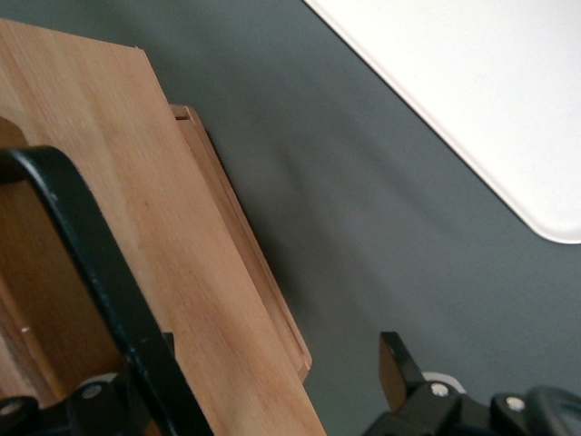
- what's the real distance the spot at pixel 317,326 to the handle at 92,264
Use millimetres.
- 348 mm
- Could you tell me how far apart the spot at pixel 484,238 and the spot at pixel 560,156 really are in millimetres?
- 88 mm
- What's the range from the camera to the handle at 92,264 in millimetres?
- 103 mm
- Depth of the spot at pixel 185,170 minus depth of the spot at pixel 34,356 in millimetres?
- 98 mm
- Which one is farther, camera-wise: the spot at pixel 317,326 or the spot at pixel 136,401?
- The spot at pixel 317,326
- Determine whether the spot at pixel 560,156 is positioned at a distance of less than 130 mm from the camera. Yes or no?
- No
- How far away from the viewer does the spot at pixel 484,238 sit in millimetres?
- 318 mm
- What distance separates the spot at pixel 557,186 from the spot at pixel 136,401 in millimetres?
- 328 mm
